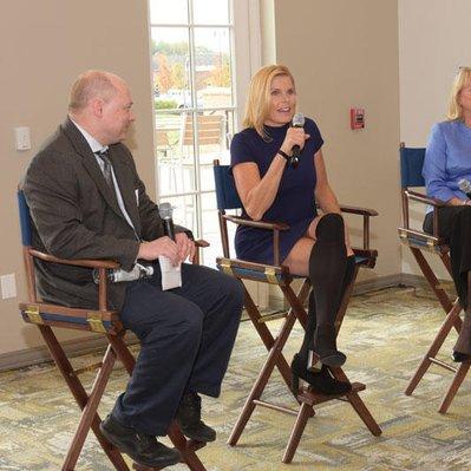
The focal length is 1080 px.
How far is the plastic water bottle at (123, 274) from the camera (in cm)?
387.3
